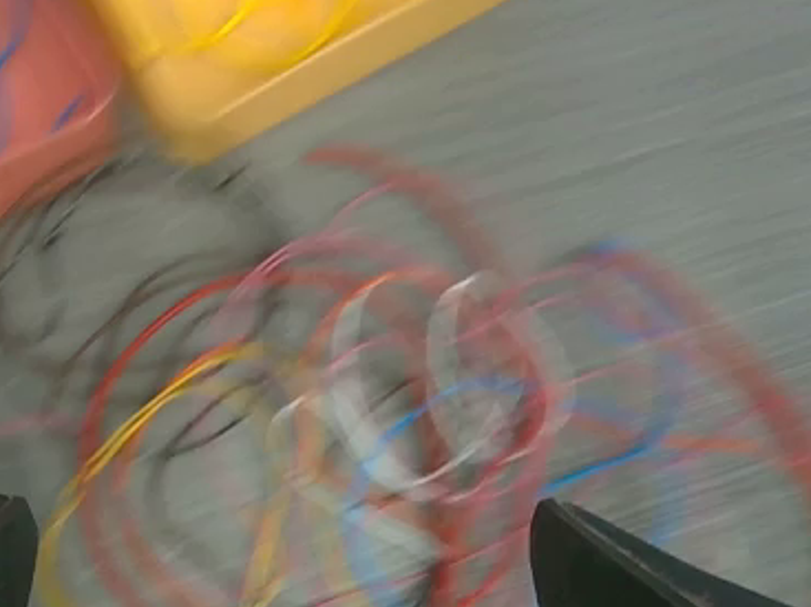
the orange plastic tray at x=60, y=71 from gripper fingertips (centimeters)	26.6
